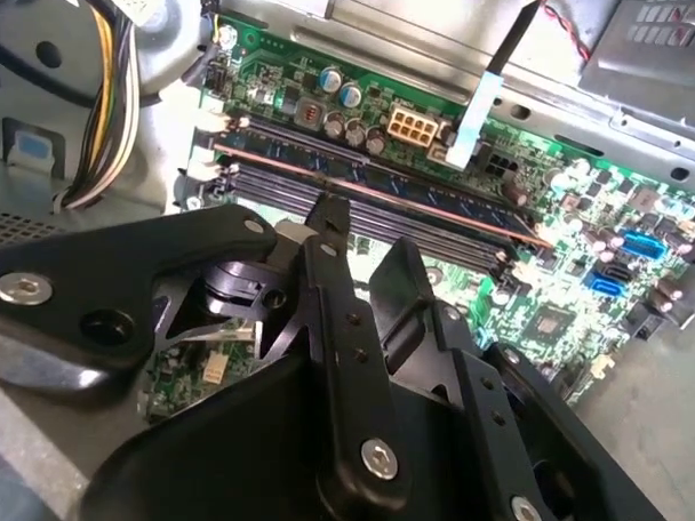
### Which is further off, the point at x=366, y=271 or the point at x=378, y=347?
the point at x=366, y=271

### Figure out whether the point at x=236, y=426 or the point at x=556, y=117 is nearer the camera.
the point at x=236, y=426

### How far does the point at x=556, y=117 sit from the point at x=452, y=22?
2.4 inches

